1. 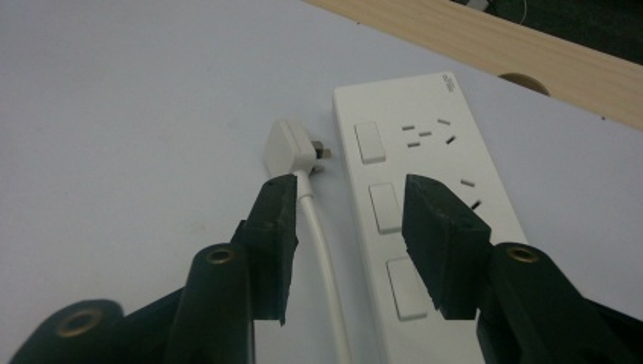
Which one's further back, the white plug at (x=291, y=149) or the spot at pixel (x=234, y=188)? The spot at pixel (x=234, y=188)
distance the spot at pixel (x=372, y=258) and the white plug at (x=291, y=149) 7.5 cm
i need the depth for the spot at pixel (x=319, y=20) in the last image 29.9 cm
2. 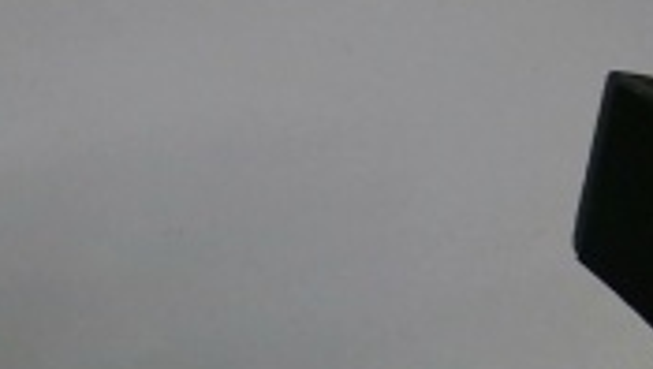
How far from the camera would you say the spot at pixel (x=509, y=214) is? 26.3 cm
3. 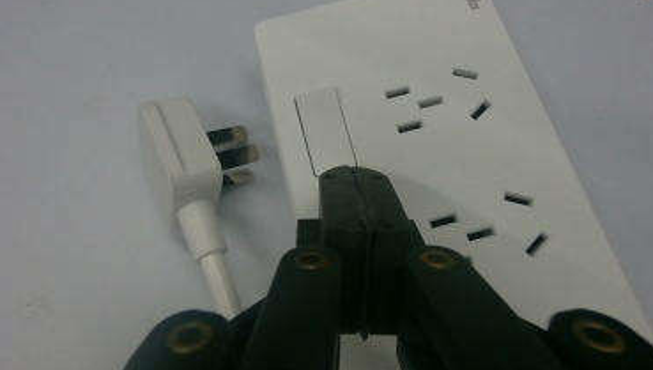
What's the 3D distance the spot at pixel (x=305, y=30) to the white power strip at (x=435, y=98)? 5.1 cm
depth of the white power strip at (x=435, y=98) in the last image 12.3 cm
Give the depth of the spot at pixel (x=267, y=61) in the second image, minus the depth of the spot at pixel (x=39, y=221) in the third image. 11.3 cm
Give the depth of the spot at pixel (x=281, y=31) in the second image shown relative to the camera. 26.8 cm
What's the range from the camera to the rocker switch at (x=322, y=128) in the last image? 12.2 cm
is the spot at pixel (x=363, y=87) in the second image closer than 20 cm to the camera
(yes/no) No
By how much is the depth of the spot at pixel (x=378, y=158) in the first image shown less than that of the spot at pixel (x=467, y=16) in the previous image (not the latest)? 10.5 cm
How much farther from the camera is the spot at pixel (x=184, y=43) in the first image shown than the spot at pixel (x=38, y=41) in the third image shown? 12.5 cm
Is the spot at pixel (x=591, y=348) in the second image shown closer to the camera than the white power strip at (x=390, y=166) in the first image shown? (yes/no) No
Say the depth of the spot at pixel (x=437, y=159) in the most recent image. 11.6 cm
